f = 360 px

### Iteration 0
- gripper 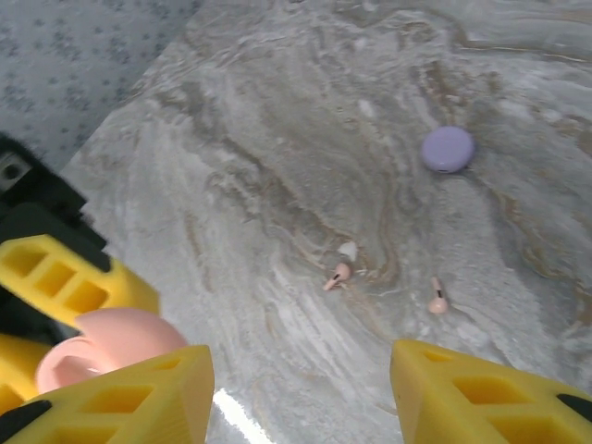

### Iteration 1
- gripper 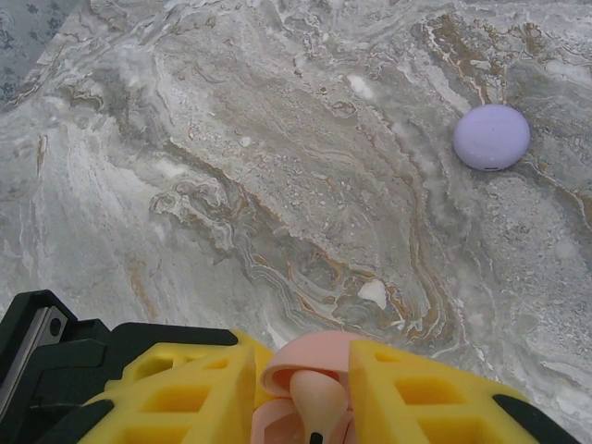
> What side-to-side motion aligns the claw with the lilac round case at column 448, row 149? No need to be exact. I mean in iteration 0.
Best guess: 148 mm to the right.
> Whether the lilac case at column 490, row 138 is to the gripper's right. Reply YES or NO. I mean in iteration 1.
YES
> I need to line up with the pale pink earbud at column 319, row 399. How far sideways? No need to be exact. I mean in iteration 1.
Should be 5 mm to the right.
